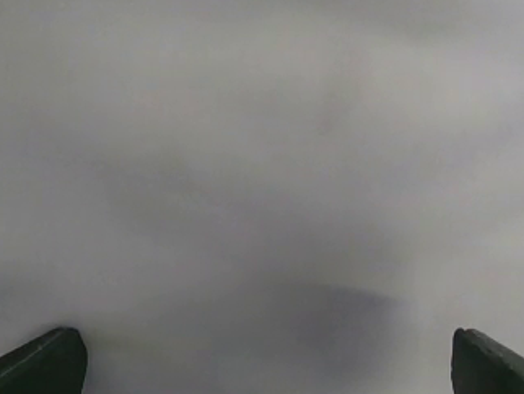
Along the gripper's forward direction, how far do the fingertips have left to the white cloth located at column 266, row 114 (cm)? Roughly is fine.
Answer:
4 centimetres
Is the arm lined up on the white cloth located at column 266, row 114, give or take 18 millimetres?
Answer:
nope
